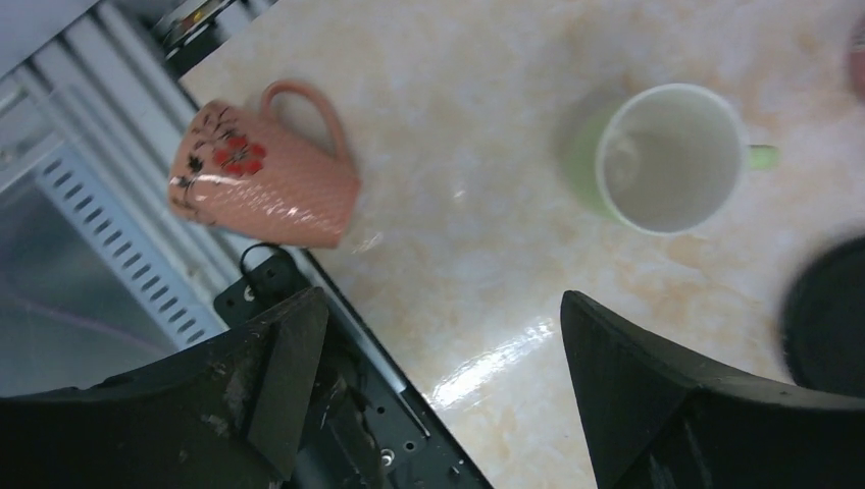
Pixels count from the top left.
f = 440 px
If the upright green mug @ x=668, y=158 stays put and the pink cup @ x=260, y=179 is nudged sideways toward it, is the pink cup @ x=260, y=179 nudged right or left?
right

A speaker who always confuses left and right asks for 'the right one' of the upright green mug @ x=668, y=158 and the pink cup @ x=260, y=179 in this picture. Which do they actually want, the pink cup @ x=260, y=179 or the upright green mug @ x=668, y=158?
the pink cup

